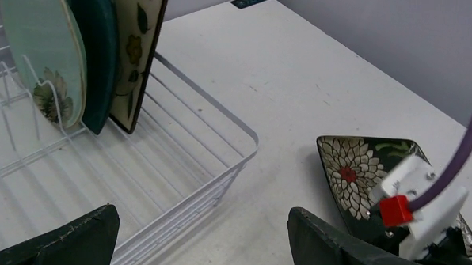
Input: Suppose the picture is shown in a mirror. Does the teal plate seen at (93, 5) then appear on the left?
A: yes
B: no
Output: B
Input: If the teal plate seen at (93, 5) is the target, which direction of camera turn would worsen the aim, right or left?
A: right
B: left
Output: A
